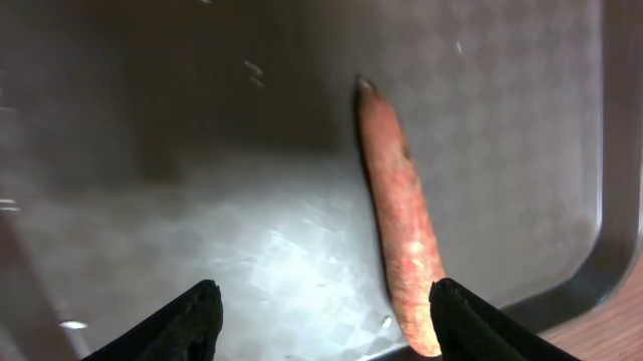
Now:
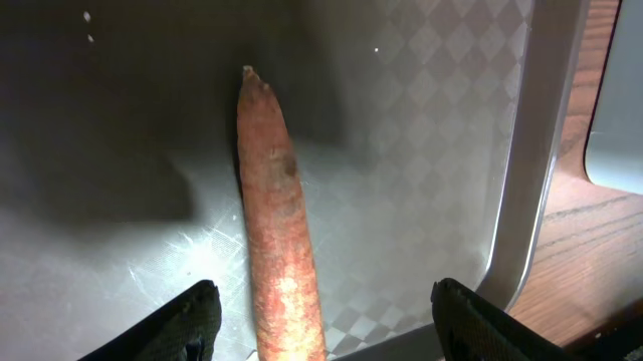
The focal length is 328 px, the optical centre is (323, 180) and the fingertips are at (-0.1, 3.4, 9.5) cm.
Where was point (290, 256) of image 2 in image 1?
[416, 223]
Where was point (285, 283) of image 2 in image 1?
[415, 246]
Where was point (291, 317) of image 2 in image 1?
[423, 275]
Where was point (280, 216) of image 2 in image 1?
[405, 191]
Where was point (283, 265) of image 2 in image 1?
[412, 231]
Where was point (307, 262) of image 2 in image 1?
[429, 228]
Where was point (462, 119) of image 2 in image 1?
[546, 92]
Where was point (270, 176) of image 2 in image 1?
[393, 161]
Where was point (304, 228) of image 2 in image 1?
[423, 200]
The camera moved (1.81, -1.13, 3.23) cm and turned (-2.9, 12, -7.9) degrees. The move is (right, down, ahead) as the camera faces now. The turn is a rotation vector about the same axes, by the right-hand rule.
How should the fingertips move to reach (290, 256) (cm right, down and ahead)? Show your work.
In image 1: (416, 223)
Lens distortion: small
Without the rotation = (416, 223) rotated by (2.9, -12, 7.9) degrees = (340, 212)
Disparity in x = 340 - 290 = 50 px
Pixels from centre = 340 - 323 = 17 px
Depth = (focal length * move right - pixels from centre * move ahead) / disparity = (328 * 1.81 - 17 * 3.23) / 50 = (593.68 - 54.91) / 50 = 538.77 / 50 = 10.8 cm
Right of the camera = (x - centre x) * depth / focal length = (290 - 323) * 10.8 / 328 = -1.1 cm
Down from the camera = (y - centre y) * depth / focal length = (256 - 180) * 10.8 / 328 = 2.5 cm
Offset = (right, down, depth) - fingertips = (-1.1, 2.5, 10.8) - (-0.1, 3.4, 9.5) = (-1.0, -0.9, 1.3) cm
Between the fingers? no
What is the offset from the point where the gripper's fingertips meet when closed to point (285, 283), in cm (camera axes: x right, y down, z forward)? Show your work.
In image 1: (415, 246)
Lens distortion: small
Without the rotation = (415, 246) rotated by (2.9, -12, 7.9) degrees = (335, 234)
Disparity in x = 335 - 285 = 50 px
Pixels from centre = 335 - 323 = 12 px
Depth = (focal length * move right - pixels from centre * move ahead) / disparity = (328 * 1.81 - 12 * 3.23) / 50 = (593.68 - 38.76) / 50 = 554.92 / 50 = 11.1 cm
Right of the camera = (x - centre x) * depth / focal length = (285 - 323) * 11.1 / 328 = -1.3 cm
Down from the camera = (y - centre y) * depth / focal length = (283 - 180) * 11.1 / 328 = 3.5 cm
Offset = (right, down, depth) - fingertips = (-1.3, 3.5, 11.1) - (-0.1, 3.4, 9.5) = (-1.2, 0.1, 1.6) cm
Between the fingers? maybe
